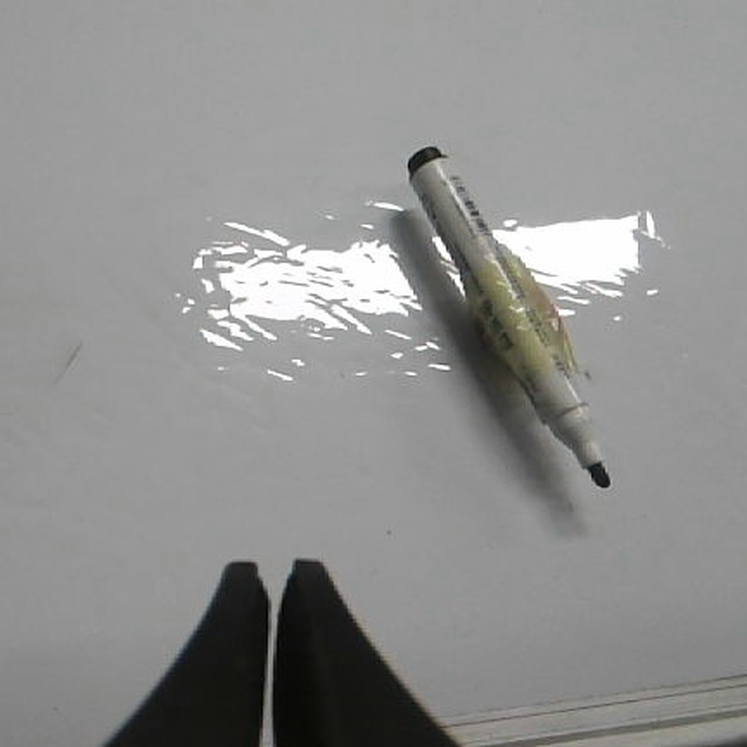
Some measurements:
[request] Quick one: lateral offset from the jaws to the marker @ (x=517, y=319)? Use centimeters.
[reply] Right 8.1 centimeters.
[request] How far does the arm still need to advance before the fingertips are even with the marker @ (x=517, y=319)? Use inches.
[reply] 6.5 inches.
